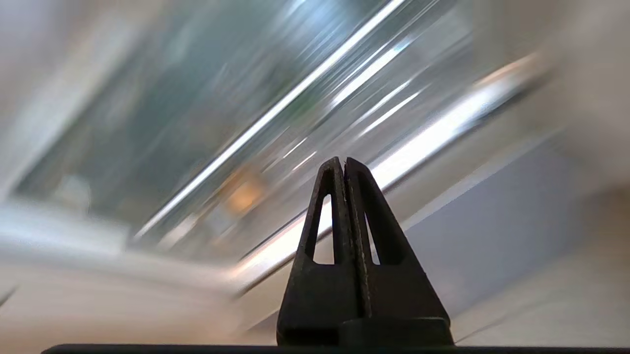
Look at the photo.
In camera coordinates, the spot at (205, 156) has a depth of 0.355m.
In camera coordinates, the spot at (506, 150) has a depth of 0.431m.
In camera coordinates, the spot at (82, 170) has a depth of 0.319m.
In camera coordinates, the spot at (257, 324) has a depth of 0.540m.
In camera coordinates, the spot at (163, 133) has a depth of 0.320m.
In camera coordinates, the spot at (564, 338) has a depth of 0.876m.
